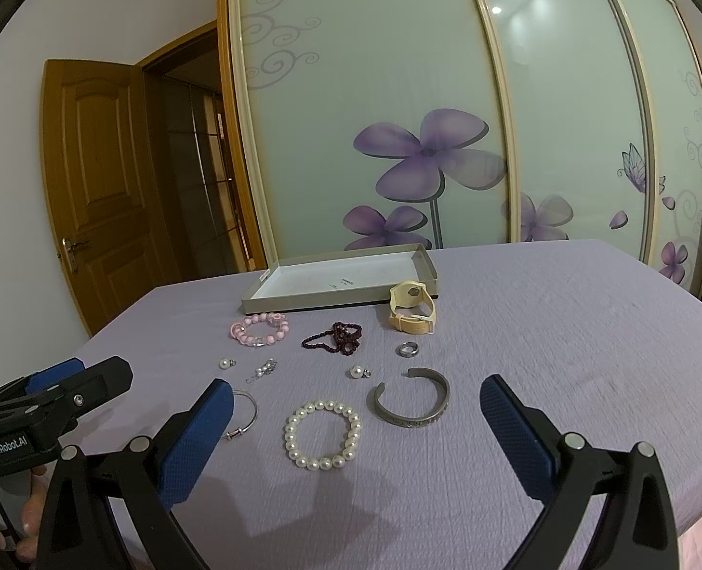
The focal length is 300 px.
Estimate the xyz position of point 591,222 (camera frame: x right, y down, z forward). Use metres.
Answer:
(0.947, -0.257, 0.872)

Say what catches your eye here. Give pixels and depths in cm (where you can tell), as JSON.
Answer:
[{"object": "grey cuff", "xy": [411, 406], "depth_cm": 23.6}, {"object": "ring", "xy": [407, 350]}, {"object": "white pearl bracelet", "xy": [322, 434]}, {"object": "empty grey tray", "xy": [338, 299], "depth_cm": 42.1}]

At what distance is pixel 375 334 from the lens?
350mm

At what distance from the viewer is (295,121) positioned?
0.82 m

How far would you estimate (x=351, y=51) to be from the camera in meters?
0.71

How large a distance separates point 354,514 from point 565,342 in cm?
27.5

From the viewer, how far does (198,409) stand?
0.08m

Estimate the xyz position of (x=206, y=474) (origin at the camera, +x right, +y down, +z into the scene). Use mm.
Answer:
(-119, 153, 185)

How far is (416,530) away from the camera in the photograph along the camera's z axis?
0.432ft

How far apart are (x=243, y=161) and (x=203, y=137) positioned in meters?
2.03

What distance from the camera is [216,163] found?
100.19 inches

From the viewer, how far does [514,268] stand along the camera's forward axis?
461mm

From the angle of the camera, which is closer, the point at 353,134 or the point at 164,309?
the point at 164,309

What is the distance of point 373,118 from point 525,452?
919mm

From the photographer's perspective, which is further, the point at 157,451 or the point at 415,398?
the point at 415,398

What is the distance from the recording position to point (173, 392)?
28.8 cm

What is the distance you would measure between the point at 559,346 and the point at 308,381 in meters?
0.27

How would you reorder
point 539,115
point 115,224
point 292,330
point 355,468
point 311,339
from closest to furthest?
point 355,468 < point 311,339 < point 292,330 < point 539,115 < point 115,224
